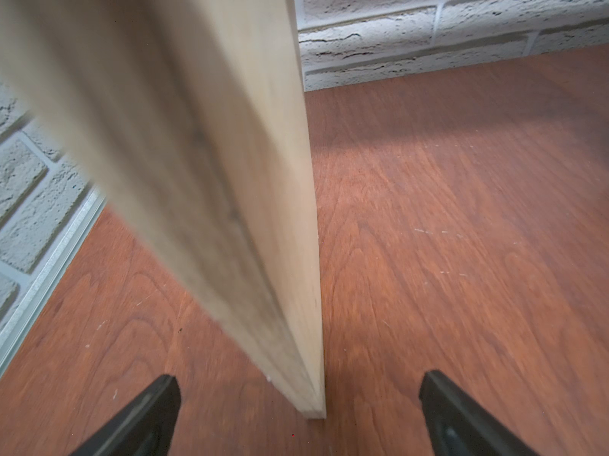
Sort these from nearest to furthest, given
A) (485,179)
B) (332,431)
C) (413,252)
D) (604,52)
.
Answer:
(332,431), (413,252), (485,179), (604,52)

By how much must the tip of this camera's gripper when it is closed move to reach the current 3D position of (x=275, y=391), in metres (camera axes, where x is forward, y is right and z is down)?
(0.049, -0.016, 0.035)

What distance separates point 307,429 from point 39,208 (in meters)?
0.36

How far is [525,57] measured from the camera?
12.89 inches

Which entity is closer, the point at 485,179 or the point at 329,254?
the point at 329,254

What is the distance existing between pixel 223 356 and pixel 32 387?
0.13m

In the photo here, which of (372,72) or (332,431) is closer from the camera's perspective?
(332,431)

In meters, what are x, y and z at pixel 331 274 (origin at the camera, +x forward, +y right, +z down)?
(0.181, 0.019, 0.031)

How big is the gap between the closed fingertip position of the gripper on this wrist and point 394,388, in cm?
7.1

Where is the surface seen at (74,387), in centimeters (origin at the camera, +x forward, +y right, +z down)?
(16.3, -14.9, 9.7)

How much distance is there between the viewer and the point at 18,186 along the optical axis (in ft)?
0.89

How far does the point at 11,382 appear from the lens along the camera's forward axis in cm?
17.1

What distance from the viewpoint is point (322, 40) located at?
349 mm

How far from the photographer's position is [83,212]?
1.087 ft

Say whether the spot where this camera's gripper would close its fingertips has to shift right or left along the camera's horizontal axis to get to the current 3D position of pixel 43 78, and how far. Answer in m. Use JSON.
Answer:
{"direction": "left", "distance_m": 0.032}

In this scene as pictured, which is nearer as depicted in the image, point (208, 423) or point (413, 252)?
point (208, 423)

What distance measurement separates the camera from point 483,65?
0.33 meters

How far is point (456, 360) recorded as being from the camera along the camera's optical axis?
0.461 ft

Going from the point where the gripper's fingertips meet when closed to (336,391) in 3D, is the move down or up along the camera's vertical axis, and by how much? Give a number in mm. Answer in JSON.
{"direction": "down", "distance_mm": 33}

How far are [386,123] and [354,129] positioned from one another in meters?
0.04

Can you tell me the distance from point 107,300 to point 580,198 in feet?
1.21

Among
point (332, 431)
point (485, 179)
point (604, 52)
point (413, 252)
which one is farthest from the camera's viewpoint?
point (604, 52)

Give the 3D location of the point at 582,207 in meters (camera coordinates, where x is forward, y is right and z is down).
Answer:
(0.186, 0.203, -0.014)

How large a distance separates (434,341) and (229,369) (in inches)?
4.83

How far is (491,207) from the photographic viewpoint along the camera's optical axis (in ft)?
0.65

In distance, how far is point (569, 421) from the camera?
119 millimetres

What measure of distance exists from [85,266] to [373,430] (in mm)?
258
